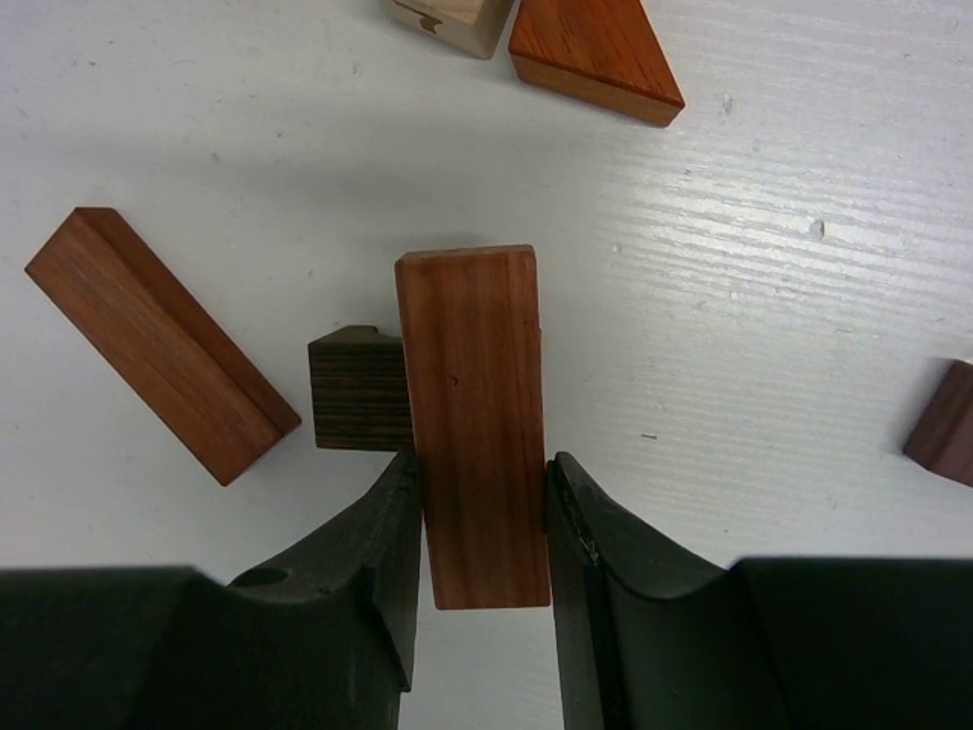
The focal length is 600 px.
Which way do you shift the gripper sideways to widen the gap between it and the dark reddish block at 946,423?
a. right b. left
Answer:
b.
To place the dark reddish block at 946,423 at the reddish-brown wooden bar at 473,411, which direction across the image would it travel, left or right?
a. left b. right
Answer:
a.
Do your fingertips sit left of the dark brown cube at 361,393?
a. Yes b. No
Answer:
b.
